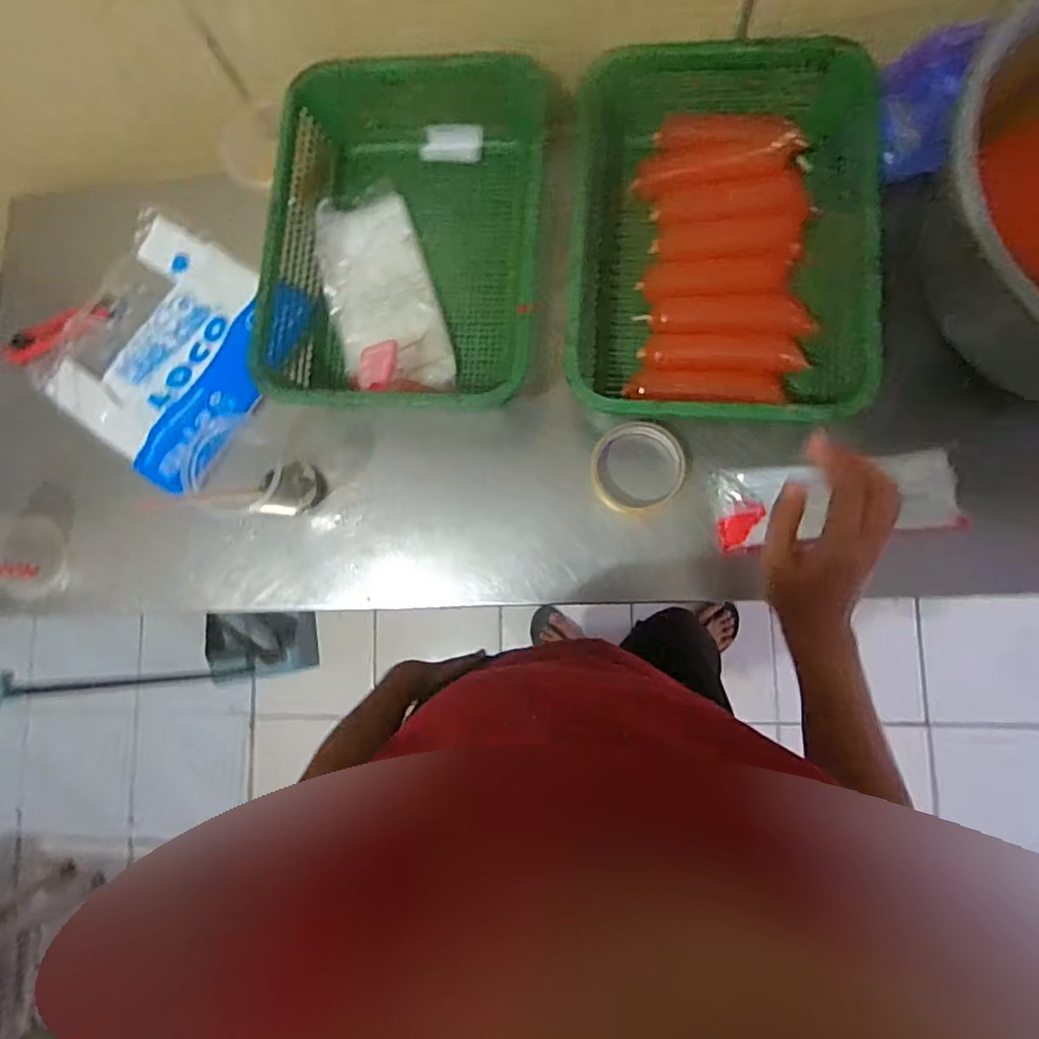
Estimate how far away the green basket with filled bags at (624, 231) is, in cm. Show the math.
Opposite edges: (722, 41), (722, 420)
True size ≈ 35.8 cm
Size in the image = 420 - 41 = 379 px
Focal length ≈ 600 px
Depth = focal length * true size / size in the image = 600 * 35.8 / 379 = 56.7 cm
